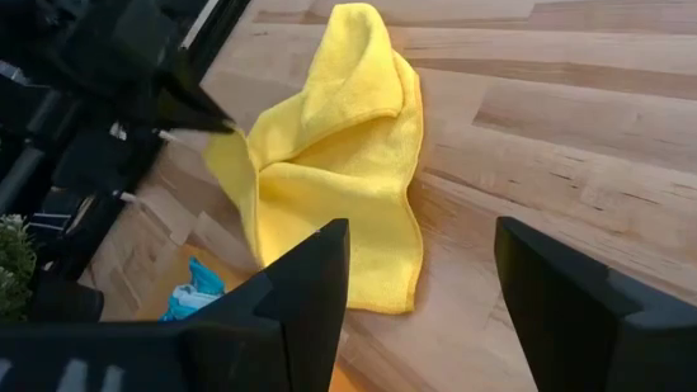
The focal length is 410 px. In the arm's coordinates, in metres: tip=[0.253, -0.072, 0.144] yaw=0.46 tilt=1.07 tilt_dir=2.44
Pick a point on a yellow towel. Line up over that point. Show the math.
Yellow towel: pixel (334, 149)
Going straight down, the gripper lands at: (587, 332)
Error right in the picture ≈ -0.180 m
Error up in the picture ≈ 0.183 m
Picture right, in the arm's axes = (cos(yaw), sin(yaw)) = (cos(0.46), sin(0.46)) = (0.896, 0.444)
Picture up, in the arm's axes = (-sin(yaw), cos(yaw)) = (-0.444, 0.896)
Move = error right * picture right + error up * picture up = -0.180 * (0.896, 0.444) + 0.183 * (-0.444, 0.896) = (-0.243, 0.084) m
Target = tip + move = (0.253, -0.072) + (-0.243, 0.084) = (0.010, 0.012) m
Distance to move = sqrt((-0.243)^2 + 0.084^2) = 0.257 m
Lined up to begin with (within 0.02 m)? 0.257 >= 0.02, so no
